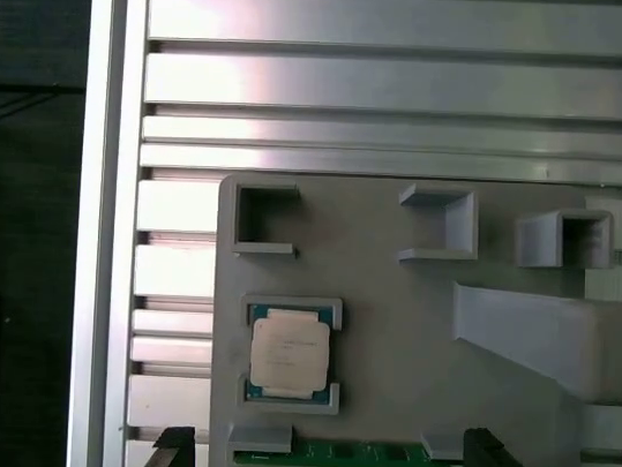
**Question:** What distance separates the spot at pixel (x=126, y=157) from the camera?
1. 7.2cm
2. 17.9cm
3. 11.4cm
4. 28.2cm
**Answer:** 4.

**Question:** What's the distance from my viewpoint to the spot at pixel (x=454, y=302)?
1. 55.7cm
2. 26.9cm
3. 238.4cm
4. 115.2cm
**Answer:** 2.

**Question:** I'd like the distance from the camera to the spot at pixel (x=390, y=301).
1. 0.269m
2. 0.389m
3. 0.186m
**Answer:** 1.

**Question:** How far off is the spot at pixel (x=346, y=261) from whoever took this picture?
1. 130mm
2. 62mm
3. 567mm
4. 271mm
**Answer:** 4.

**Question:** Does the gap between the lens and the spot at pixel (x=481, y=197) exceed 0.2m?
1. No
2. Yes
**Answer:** 2.

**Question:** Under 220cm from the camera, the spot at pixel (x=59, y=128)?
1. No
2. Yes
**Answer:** 2.

